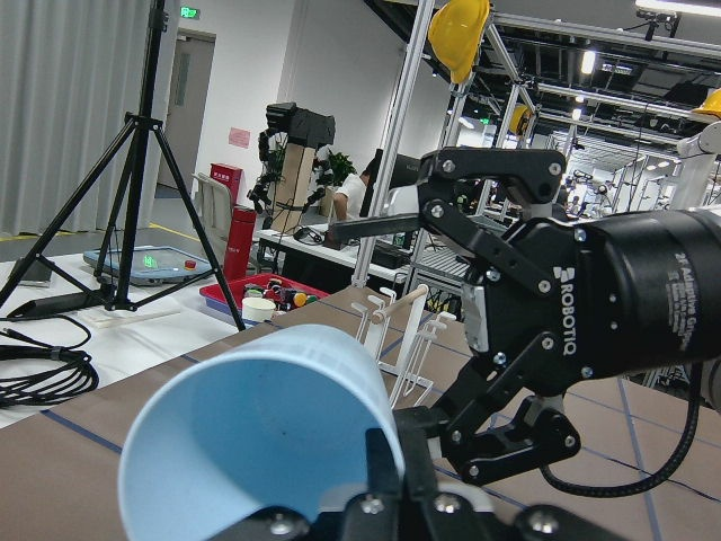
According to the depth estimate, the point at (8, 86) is 330 centimetres from the camera.
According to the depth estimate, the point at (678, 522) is 71 centimetres from the camera.
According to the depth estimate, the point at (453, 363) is 109 centimetres from the camera.
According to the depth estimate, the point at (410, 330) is 92 centimetres from the camera.
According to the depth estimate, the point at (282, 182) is 221 centimetres from the camera.
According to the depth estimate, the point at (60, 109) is 368 centimetres from the camera.
